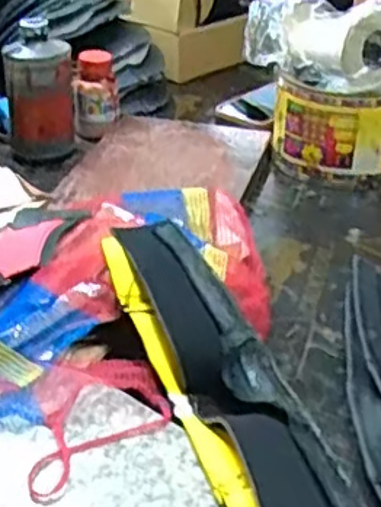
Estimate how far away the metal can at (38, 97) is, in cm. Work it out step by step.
Edge pixels: (33, 15), (47, 162)
Actual size ≈ 16.3 cm
Size in the image = √((47 − 33)² + (162 − 15)²) = 148 px
Focal length ≈ 820 px
Depth = focal length × actual size / size in the image = 820 × 16.3 / 148 = 90.3 cm
